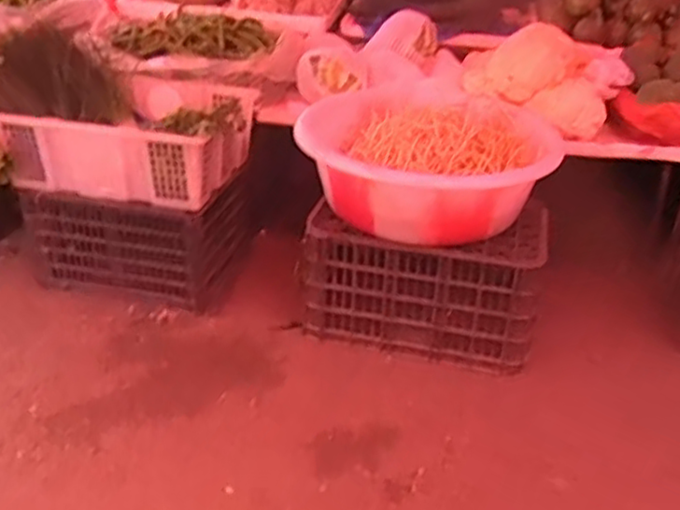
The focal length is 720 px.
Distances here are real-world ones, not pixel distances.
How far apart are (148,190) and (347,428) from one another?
61.2 centimetres

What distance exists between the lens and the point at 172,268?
61.50 inches

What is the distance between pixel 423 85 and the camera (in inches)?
66.09

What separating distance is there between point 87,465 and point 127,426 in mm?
110

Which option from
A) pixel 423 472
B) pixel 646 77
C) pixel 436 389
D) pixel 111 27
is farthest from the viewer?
pixel 111 27

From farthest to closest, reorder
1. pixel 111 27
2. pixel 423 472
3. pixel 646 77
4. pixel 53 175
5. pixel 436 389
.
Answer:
pixel 111 27 > pixel 646 77 > pixel 53 175 > pixel 436 389 > pixel 423 472

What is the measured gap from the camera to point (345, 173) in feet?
4.240

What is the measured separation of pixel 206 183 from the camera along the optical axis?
149.0cm

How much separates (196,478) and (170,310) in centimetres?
47.9

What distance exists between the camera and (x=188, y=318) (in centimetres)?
161.5

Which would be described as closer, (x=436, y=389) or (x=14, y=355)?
(x=436, y=389)

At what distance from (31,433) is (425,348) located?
0.734 m

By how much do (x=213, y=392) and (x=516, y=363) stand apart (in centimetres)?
59.3

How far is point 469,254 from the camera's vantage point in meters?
1.340

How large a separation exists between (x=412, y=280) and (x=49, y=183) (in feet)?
2.524

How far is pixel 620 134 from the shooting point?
161.3cm

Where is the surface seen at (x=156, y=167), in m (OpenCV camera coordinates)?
(-0.355, -0.170, 1.429)

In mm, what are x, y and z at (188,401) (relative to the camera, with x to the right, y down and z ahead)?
(-286, 277, 1399)

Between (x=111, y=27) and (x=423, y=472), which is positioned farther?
(x=111, y=27)

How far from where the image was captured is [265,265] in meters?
1.797

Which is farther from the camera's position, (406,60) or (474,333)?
(406,60)

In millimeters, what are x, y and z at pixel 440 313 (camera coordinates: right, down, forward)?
(198, 114, 1407)

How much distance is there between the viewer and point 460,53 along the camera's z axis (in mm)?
1918
